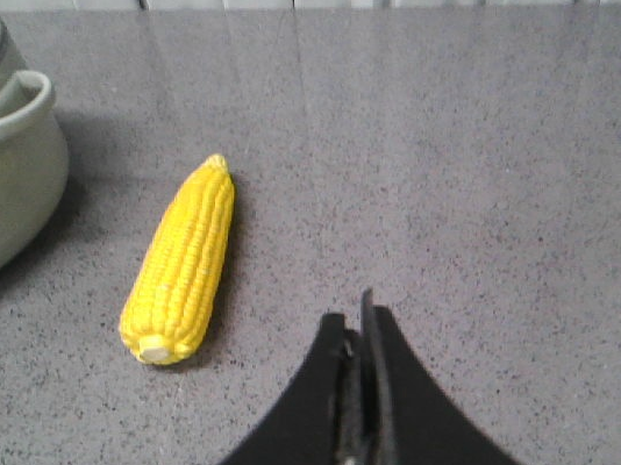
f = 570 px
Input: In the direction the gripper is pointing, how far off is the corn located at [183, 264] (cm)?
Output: 21.8
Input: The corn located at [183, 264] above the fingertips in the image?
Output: Yes.
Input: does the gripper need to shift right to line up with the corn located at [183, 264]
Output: No.
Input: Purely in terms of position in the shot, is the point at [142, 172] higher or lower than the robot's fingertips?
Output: Higher.
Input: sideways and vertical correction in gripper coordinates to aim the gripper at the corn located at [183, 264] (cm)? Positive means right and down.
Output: -10.6, 9.1
